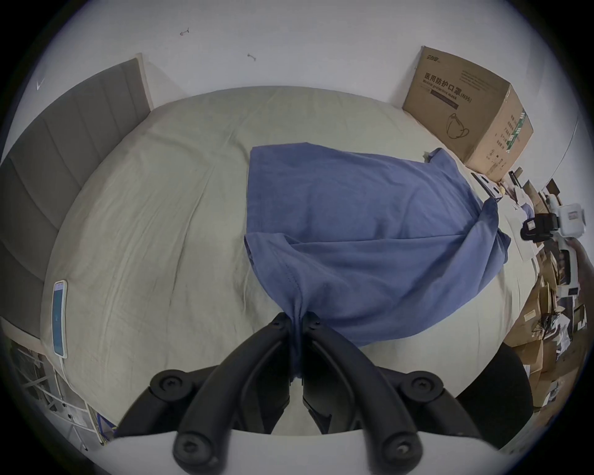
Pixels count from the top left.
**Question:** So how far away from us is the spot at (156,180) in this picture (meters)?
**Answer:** Approx. 0.257 meters

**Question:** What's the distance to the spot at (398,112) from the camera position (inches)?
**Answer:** Approx. 26.7 inches

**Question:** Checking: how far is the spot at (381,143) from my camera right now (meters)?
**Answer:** Approx. 0.389 meters

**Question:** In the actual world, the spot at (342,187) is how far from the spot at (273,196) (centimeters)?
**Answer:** Approx. 11.1 centimeters

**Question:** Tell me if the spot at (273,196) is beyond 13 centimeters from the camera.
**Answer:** Yes

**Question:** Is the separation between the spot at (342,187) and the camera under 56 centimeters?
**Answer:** Yes

